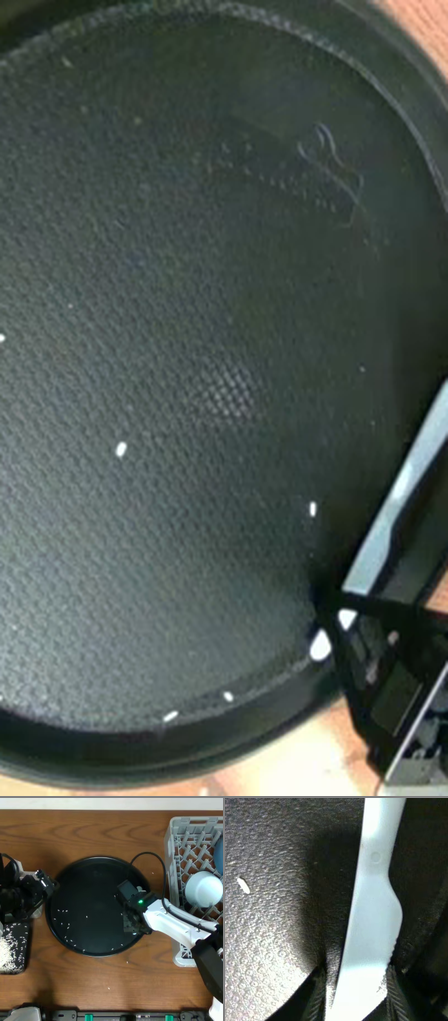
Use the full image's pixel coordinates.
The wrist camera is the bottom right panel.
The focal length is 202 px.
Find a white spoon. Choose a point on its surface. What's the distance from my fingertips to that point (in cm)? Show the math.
Where the fingertips would meet: pixel (356, 982), depth ≈ 9.5 cm
White spoon: pixel (374, 904), depth ≈ 8.6 cm
Ahead = object depth - fingertip depth = 8.6 - 9.5 = -0.9 cm
Right of the fingertips ≈ 0.7 cm
Down from the fingertips ≈ -3.7 cm
Total distance = √(ahead² + right² + down²) = √((-0.9)² + 0.7² + (-3.7)²) = 3.9 cm
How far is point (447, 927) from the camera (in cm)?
9.1
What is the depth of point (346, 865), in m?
0.081
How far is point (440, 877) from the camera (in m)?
0.085
